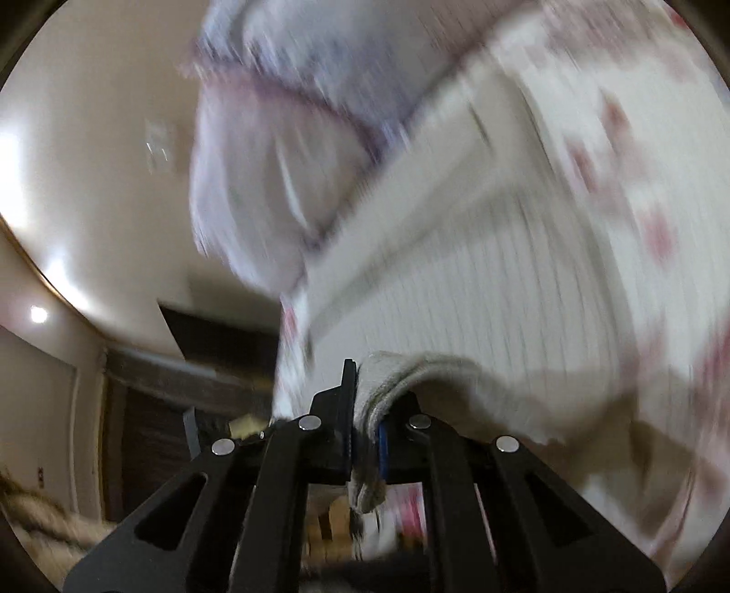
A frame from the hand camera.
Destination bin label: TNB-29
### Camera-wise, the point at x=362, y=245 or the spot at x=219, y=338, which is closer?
The point at x=362, y=245

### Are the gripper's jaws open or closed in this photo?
Closed, pinching some fabric

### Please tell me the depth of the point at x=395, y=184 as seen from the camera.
35.1 centimeters

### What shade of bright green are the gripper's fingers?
They aren't green; they're black

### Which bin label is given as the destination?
TNB-29

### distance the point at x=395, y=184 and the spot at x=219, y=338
108.9 centimeters

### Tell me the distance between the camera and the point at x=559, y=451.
12.0 centimeters

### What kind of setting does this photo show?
It shows a bedroom, with the gripper working over a bed.

